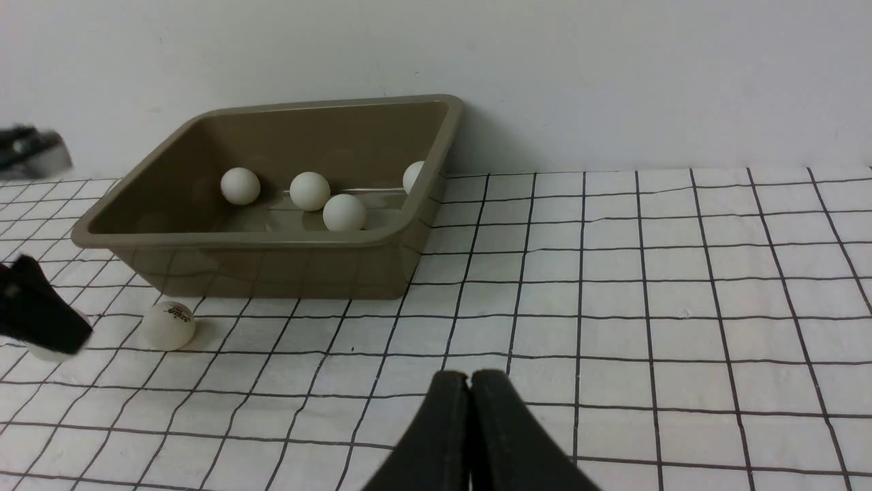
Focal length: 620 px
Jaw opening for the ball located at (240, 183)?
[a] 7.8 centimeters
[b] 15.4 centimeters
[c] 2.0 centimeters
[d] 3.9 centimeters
d

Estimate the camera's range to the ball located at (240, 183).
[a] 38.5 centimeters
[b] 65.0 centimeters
b

